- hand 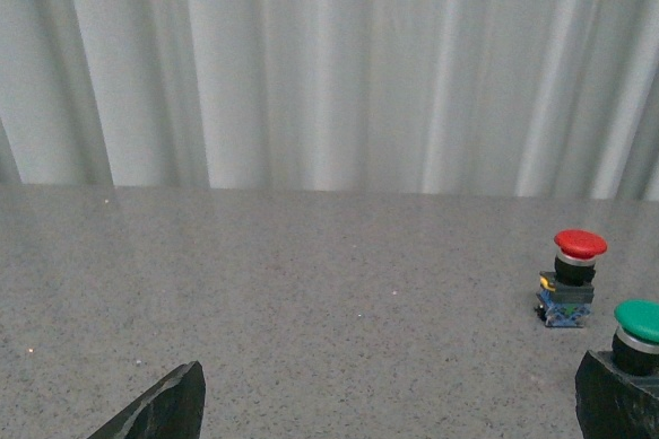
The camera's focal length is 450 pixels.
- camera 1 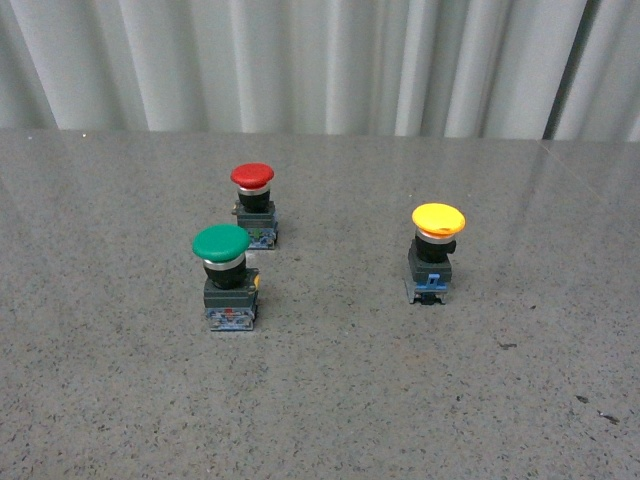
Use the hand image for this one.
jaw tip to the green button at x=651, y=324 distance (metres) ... 0.232
